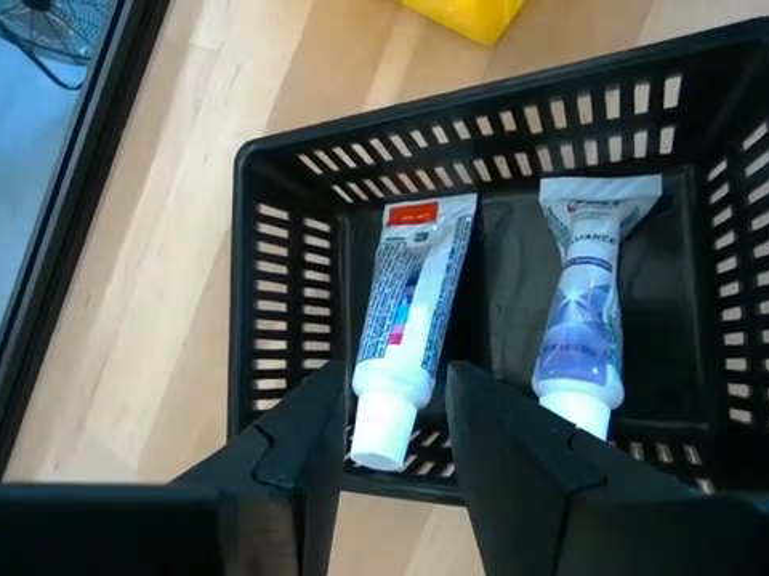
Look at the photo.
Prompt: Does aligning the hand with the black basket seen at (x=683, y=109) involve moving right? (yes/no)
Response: Yes.

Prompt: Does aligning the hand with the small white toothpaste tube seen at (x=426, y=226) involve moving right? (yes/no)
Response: Yes.

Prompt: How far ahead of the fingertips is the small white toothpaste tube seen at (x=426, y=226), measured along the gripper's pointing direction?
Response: About 9.1 cm.

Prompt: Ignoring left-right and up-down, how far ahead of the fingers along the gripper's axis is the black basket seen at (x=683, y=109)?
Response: About 4.9 cm.

